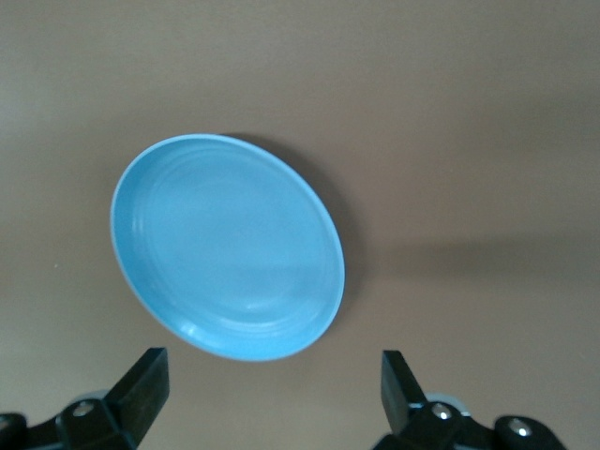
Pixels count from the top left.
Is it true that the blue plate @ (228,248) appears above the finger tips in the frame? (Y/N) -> Y
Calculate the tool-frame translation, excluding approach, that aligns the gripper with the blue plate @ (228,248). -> left by 50 mm, up by 25 mm
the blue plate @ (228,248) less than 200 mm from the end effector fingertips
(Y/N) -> Y
